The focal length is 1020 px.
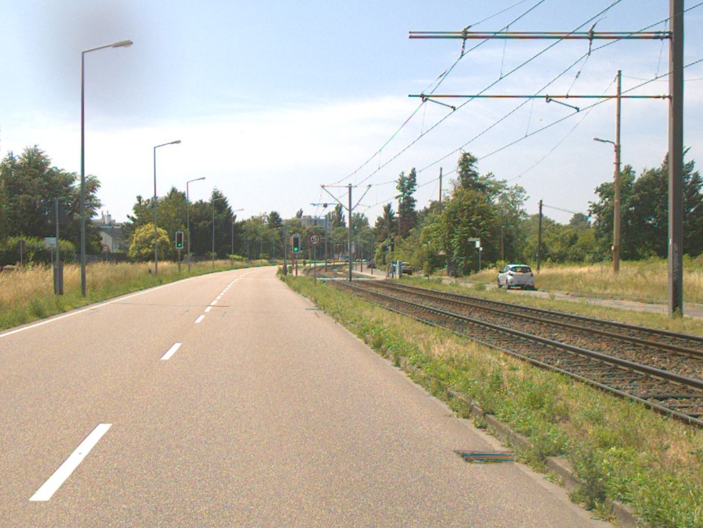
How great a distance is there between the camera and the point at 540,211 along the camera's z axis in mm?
74068

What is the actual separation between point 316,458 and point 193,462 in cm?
95

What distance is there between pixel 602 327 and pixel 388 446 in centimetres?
2167

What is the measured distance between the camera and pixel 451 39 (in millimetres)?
27656

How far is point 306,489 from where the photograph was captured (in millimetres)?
6951

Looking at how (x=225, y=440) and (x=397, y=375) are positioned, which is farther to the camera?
(x=397, y=375)

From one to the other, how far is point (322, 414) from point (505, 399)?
183 centimetres

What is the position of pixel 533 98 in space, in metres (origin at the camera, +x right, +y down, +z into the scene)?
(4.93, -4.29, 27.93)

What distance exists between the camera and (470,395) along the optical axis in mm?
10325

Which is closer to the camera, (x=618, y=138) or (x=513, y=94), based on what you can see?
(x=513, y=94)

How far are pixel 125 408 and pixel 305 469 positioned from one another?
3410 mm

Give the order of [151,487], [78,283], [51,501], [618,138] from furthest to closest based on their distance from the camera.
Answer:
[618,138] → [78,283] → [151,487] → [51,501]

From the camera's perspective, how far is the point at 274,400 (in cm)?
1138

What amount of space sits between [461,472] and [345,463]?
2.86 ft

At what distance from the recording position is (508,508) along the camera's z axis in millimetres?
6611

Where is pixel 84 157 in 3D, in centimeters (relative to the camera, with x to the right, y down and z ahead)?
(-922, -350, 3461)

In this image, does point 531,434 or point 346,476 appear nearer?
point 346,476

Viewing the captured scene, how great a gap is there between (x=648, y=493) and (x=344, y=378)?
24.9ft

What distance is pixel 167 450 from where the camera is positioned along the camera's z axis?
8184 mm

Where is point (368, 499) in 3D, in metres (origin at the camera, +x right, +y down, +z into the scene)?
(0.11, 1.46, 6.69)

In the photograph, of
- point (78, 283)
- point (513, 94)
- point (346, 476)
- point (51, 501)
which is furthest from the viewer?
point (78, 283)

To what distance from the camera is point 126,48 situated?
34.9m

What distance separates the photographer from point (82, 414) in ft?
32.5
